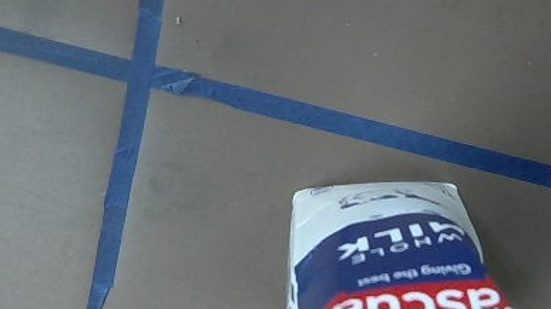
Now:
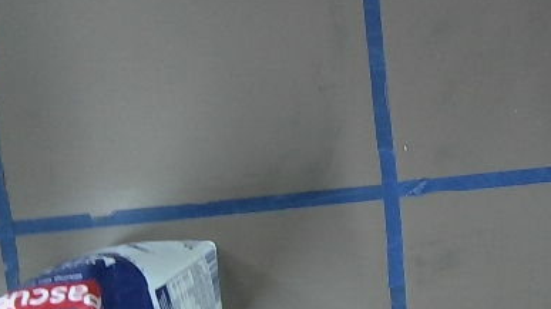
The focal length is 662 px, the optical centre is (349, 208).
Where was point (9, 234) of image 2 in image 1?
out of view
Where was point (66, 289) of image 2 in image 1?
moved
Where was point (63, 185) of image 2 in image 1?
out of view
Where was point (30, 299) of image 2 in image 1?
moved
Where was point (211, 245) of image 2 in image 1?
out of view
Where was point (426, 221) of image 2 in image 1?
[179, 133]
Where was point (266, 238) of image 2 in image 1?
out of view
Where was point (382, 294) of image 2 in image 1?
[91, 210]
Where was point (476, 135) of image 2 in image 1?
[282, 40]
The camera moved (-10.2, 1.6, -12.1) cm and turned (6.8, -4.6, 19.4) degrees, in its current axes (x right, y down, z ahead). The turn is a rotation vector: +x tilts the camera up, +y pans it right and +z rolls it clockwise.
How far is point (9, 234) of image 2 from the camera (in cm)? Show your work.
Match in image 1: out of view, so can't triangulate
Depth by eye ≈ 41.9 cm
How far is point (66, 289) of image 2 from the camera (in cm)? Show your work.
Match in image 1: it moved, so can't triangulate
Depth by eye ≈ 26.1 cm
